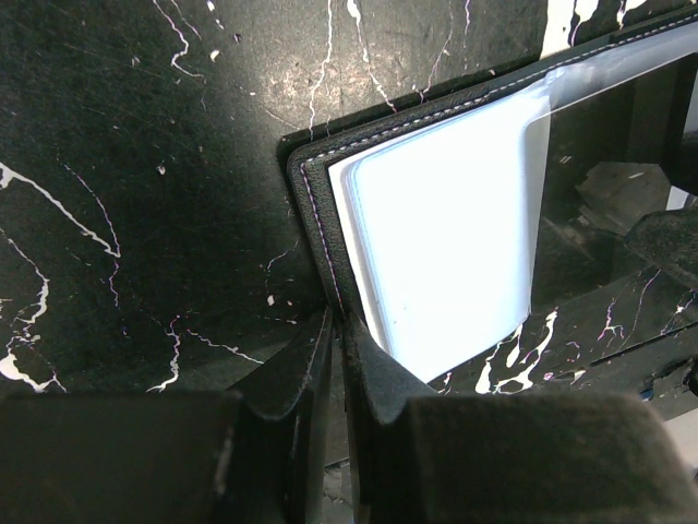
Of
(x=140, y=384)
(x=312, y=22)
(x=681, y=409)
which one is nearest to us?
(x=312, y=22)

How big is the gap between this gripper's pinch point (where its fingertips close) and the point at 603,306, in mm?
149

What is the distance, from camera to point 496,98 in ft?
0.388

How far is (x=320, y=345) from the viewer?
0.357ft

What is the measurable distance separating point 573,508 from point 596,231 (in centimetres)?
15.0

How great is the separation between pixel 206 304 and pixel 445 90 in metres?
0.092

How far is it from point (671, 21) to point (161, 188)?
0.154 m

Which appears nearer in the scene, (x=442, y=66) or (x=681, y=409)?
(x=442, y=66)

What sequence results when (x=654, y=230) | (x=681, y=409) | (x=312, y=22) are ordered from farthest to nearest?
(x=681, y=409), (x=654, y=230), (x=312, y=22)

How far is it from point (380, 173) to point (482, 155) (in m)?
0.032

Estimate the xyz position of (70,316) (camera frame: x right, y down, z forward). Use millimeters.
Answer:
(-74, 14, 116)

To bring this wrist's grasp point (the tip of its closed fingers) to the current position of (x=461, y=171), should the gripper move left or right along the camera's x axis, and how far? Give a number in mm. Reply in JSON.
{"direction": "right", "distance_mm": 37}

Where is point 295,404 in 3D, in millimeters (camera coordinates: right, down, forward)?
(-7, 22, 69)

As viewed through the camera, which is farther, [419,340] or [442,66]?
[419,340]

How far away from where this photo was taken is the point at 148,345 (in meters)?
0.130

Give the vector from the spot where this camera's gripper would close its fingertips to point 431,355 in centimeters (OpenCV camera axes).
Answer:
(3.6, 1.5, 1.3)

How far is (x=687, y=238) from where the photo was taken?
0.369 ft

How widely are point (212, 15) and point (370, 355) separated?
81 mm

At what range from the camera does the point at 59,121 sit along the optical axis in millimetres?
89

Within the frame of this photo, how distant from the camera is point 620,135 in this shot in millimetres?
133

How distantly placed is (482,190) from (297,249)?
59mm

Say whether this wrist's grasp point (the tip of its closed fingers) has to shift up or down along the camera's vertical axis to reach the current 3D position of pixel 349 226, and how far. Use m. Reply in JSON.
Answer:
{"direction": "up", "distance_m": 0.030}

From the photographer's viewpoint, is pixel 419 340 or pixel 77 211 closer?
pixel 77 211

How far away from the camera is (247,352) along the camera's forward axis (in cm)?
14.6

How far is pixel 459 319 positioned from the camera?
0.157 meters

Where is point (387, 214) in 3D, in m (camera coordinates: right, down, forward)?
(0.013, -0.014, 0.123)

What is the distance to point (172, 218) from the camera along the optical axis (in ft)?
0.362
